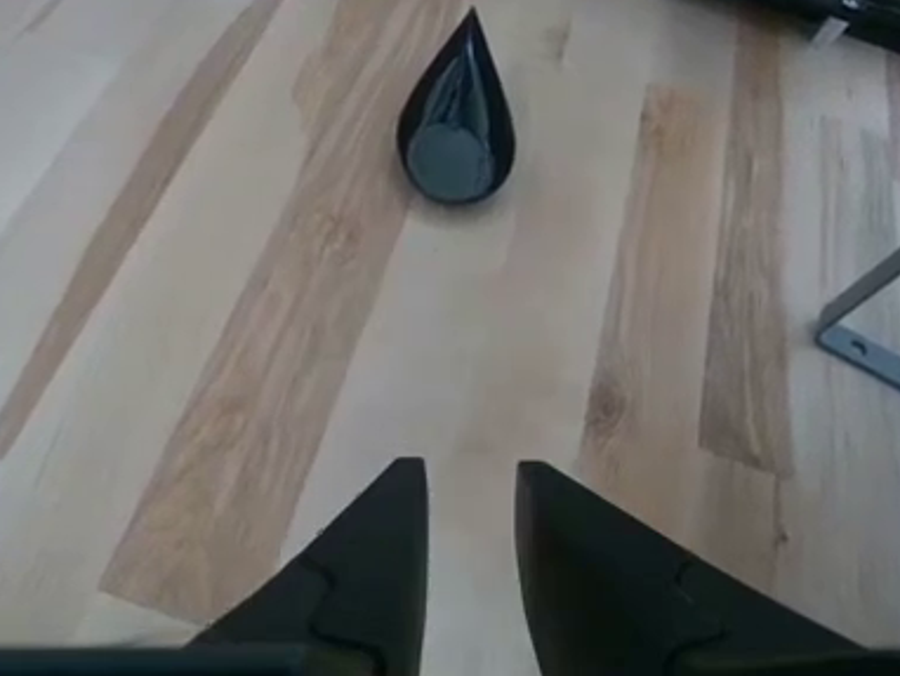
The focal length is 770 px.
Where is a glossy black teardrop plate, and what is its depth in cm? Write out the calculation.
Location: (453, 121)
Opposite edges: (396, 130), (504, 97)
Size in the image = √((504 − 396)² + (130 − 97)²) = 113 px
Physical size ≈ 4.9 cm
Distance = focal length × physical size ÷ size in the image = 770 × 4.9 ÷ 113 = 33.4 cm
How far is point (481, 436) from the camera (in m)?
0.27
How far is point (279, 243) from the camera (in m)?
0.29
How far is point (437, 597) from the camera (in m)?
0.24
